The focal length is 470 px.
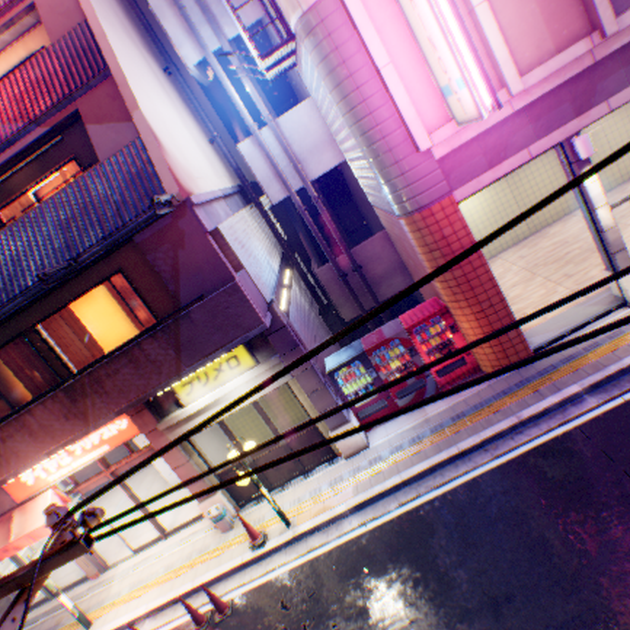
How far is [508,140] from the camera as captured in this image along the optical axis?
31.8ft

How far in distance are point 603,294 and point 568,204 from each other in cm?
696

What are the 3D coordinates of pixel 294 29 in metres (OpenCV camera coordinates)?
(-0.43, -6.00, 9.74)

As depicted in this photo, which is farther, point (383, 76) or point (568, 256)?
point (568, 256)

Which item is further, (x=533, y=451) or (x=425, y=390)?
(x=425, y=390)

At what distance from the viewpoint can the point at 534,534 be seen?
7.60 metres

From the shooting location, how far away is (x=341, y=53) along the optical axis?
30.0ft

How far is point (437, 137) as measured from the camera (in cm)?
944

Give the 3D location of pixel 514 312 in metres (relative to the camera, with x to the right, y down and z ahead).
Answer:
(5.80, -0.09, 13.61)

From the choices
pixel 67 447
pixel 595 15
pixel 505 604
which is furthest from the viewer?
pixel 67 447

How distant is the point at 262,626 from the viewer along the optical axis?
9.00 meters

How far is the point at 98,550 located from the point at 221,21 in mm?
16644

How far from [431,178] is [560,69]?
316cm

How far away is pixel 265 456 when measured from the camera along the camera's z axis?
39.5ft

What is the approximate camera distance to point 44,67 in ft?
35.4

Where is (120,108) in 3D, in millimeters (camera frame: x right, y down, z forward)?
(-4219, -4472, 9987)

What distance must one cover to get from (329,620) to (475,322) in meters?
6.85

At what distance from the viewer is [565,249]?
50.2ft

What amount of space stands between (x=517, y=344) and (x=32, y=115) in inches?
488

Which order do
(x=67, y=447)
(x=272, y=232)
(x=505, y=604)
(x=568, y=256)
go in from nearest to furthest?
(x=505, y=604) < (x=67, y=447) < (x=568, y=256) < (x=272, y=232)

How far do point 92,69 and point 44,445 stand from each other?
28.1 feet

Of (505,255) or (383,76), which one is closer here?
(383,76)

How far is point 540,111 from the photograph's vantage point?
376 inches
